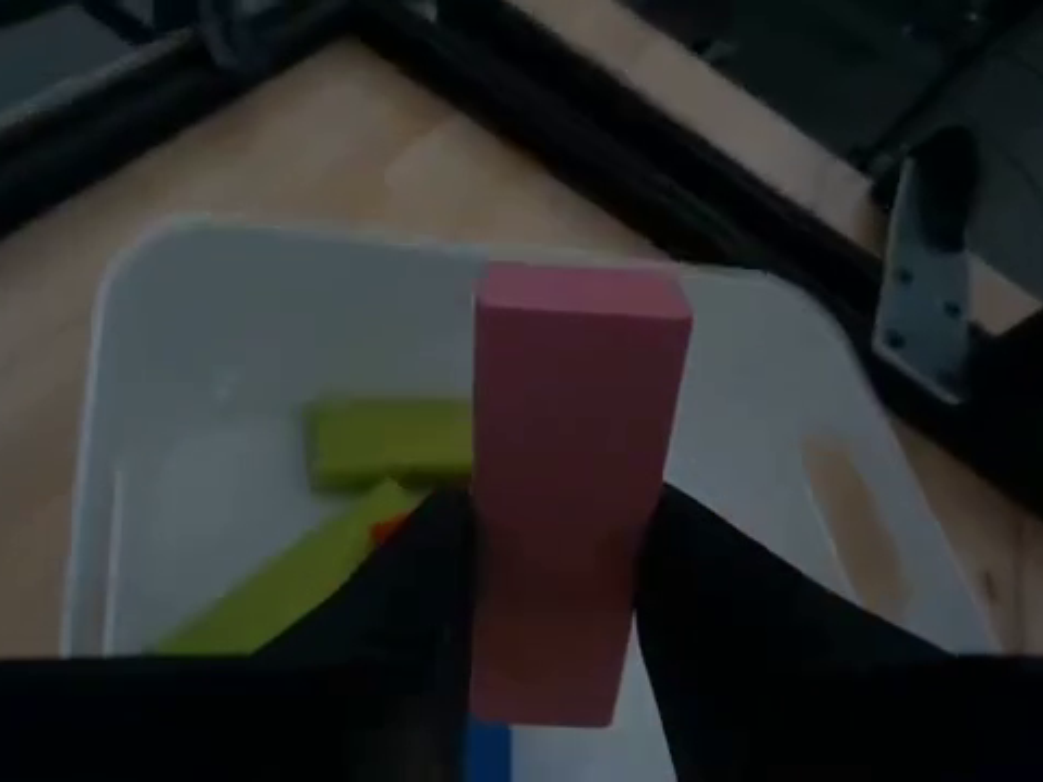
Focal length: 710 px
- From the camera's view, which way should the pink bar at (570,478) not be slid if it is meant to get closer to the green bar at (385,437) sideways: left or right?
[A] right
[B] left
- A
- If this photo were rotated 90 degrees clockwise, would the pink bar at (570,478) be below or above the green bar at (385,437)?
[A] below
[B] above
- A
